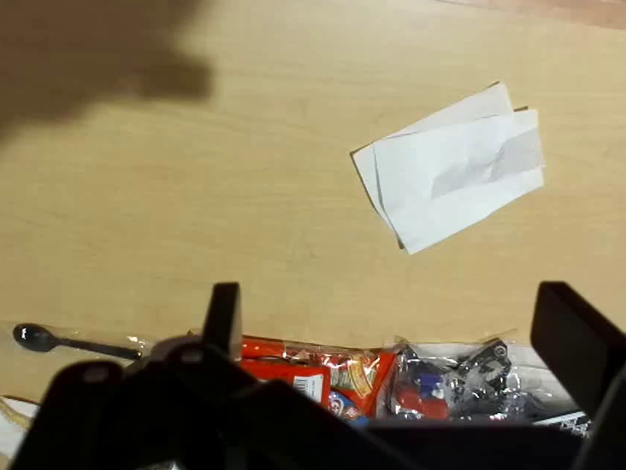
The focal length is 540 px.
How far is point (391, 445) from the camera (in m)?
0.086
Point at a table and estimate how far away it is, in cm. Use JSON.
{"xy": [271, 168], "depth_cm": 51.1}
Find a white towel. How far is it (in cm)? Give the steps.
Pixel: (456, 178)
Edges: (373, 207), (539, 129)
Size in the image = √((539 − 373)² + (207 − 129)²) = 183 px
True size ≈ 16.9 cm
Depth = focal length × true size / size in the image = 540 × 16.9 / 183 = 49.9 cm
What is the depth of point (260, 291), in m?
0.590
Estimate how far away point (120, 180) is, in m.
0.506
